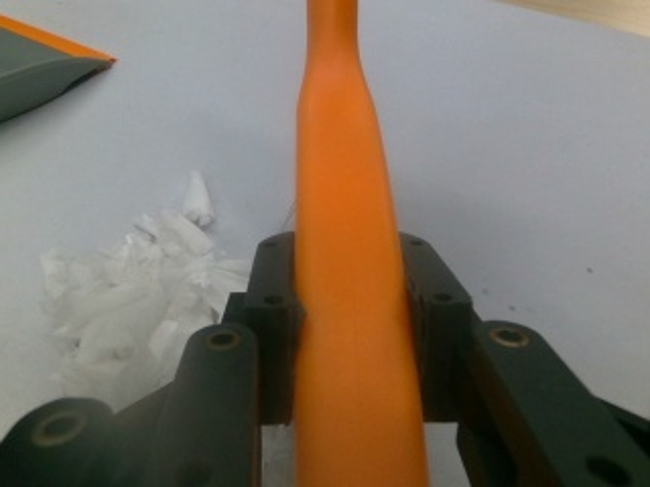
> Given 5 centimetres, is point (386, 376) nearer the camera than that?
No.
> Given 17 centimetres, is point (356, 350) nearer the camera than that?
Yes.
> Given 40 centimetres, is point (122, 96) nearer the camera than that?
Yes.
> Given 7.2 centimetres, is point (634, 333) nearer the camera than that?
No.
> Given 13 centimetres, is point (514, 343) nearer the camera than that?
Yes.
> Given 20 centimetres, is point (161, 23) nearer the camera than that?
No.
